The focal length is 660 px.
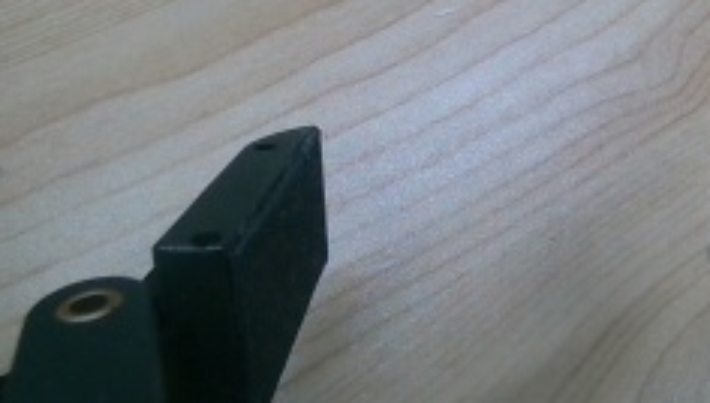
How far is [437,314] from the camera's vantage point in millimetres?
116

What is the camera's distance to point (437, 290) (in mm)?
118

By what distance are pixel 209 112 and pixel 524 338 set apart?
7.5cm

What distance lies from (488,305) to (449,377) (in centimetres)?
1.4

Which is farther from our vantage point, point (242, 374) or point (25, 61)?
point (25, 61)

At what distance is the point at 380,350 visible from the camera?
114 mm

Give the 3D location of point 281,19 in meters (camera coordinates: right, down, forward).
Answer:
(-0.016, -0.040, 0.144)

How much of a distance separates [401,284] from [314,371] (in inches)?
0.81

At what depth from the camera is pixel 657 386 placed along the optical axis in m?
0.109

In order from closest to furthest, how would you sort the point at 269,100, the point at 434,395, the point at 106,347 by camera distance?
1. the point at 106,347
2. the point at 434,395
3. the point at 269,100

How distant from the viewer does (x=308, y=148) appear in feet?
0.305

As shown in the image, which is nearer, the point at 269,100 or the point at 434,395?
the point at 434,395

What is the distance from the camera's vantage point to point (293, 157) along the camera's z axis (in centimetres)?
8.9

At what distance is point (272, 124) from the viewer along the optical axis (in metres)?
0.133

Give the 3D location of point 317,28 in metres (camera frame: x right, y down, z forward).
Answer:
(-0.008, -0.038, 0.143)

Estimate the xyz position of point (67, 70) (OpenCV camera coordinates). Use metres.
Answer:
(-0.057, -0.027, 0.140)

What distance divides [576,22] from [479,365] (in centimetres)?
8.0

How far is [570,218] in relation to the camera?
0.122 m

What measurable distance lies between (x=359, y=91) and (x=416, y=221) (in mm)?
31

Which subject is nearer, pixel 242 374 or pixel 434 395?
pixel 242 374

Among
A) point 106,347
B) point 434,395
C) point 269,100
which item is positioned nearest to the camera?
point 106,347

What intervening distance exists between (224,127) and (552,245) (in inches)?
2.67

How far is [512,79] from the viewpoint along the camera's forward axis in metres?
0.136
